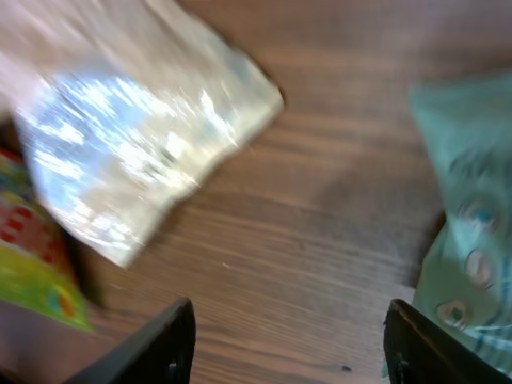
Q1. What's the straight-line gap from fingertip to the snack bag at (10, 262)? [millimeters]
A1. Approximately 210 mm.

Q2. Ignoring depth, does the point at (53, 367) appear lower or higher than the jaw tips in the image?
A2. Lower.

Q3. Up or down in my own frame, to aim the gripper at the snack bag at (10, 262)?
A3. Down.

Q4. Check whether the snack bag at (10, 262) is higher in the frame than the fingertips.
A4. Yes.

